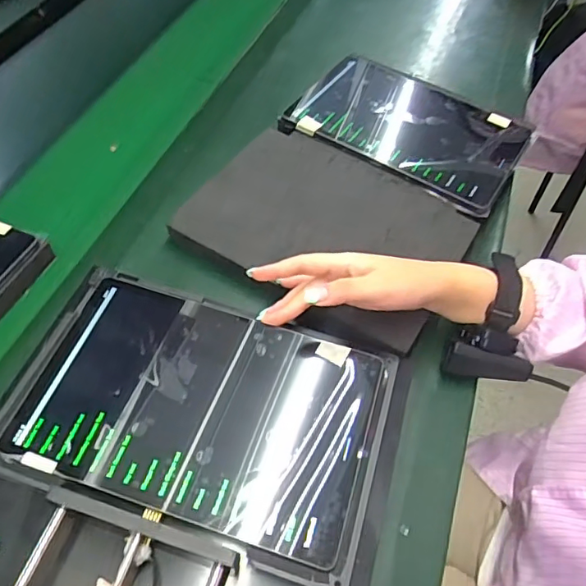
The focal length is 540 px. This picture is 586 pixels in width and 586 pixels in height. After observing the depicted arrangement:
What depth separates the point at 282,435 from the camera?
0.406 meters

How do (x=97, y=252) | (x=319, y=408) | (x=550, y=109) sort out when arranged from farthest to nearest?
(x=550, y=109) → (x=97, y=252) → (x=319, y=408)

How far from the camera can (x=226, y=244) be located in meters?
0.520

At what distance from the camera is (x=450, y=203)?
1.917ft

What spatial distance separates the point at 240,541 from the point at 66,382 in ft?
0.585

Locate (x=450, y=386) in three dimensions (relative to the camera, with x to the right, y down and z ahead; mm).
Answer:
(140, 83, 481)

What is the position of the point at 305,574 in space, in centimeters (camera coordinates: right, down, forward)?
(0.8, 18.6, 35.4)

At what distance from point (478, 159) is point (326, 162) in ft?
0.577

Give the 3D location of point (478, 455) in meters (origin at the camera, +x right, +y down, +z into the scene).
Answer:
(0.212, 0.185, 0.615)

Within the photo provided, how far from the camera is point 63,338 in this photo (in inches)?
17.34

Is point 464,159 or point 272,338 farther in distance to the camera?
point 464,159

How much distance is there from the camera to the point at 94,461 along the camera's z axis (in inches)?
15.05

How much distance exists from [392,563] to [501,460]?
261 mm

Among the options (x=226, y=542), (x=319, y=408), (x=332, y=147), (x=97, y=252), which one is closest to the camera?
(x=226, y=542)

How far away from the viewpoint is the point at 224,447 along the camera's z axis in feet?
1.301

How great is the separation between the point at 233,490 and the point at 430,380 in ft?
0.667

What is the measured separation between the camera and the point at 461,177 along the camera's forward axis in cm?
60.5

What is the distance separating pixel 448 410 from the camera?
46.9 centimetres

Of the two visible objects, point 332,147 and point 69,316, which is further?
point 332,147

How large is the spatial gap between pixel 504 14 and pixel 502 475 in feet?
2.683

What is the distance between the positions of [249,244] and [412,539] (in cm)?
29.4

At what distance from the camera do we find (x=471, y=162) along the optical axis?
24.51 inches
